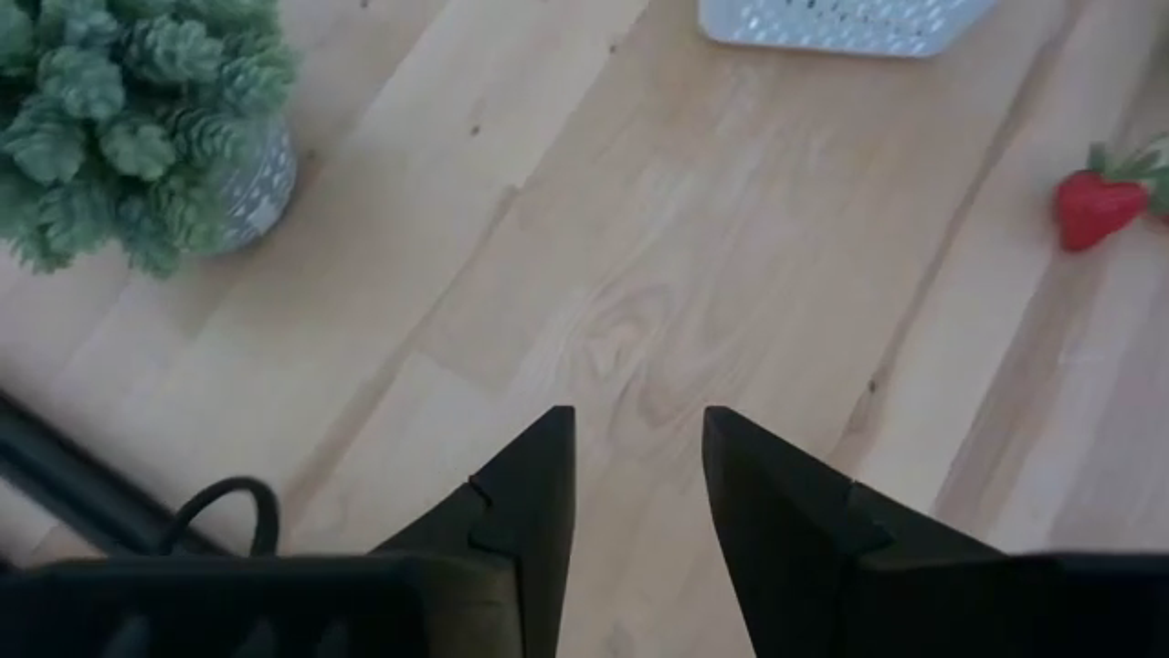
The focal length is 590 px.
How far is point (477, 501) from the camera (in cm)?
6.9
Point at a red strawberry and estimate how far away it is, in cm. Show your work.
Position in the image: (1098, 203)
Opposite edges: (1076, 172), (1112, 231)
Span in the image = sqrt((1112 - 1076)^2 + (231 - 172)^2) = 69 px
Real span ≈ 3.0 cm
Depth = focal length * real span / span in the image = 590 * 3.0 / 69 = 25.7 cm
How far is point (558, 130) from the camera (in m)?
0.296
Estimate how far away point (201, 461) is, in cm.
26.8
